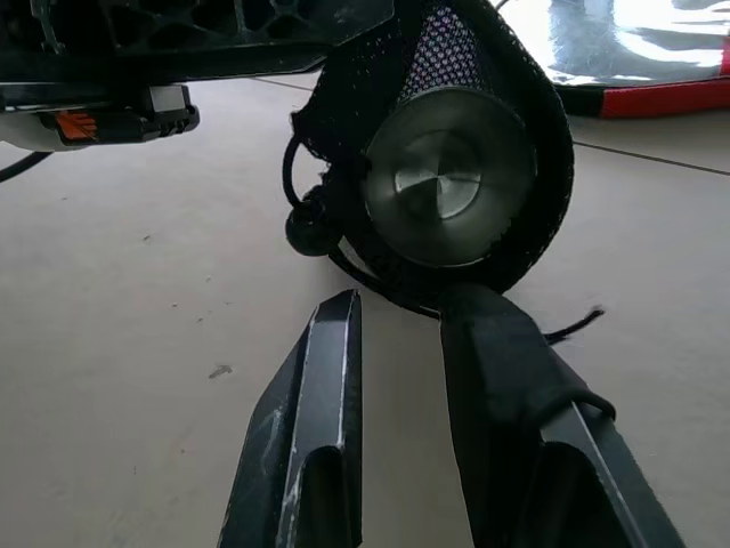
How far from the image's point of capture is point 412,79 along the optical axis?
0.120 m

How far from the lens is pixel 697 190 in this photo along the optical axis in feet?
0.683

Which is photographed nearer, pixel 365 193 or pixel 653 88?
pixel 365 193

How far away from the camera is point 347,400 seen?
63 mm

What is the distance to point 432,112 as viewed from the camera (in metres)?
0.126

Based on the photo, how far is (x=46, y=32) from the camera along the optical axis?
0.097 meters

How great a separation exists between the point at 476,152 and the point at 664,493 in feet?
0.374

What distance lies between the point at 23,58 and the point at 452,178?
113 millimetres

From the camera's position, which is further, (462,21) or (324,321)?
(462,21)

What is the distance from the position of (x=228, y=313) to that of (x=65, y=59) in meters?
0.130

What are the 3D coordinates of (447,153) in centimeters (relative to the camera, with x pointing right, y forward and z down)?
(2.5, 13.5, -3.7)

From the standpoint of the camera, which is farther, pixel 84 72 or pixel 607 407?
pixel 84 72

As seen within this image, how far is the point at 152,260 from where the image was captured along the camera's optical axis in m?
0.251

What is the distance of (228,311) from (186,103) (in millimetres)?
103

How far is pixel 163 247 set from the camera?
0.844 feet

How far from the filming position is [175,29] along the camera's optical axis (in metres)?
0.097

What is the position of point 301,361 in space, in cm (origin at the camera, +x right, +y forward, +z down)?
(-0.9, 6.9, 1.3)

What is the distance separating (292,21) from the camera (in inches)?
3.80

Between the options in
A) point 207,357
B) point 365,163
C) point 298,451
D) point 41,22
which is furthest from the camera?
point 207,357

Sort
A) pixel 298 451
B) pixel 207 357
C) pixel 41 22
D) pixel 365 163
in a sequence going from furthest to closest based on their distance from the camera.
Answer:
pixel 207 357, pixel 365 163, pixel 41 22, pixel 298 451

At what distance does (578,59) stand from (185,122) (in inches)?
9.93

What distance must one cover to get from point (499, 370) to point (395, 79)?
8.7cm

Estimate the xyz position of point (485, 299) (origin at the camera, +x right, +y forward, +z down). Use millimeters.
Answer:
(22, 82, 4)
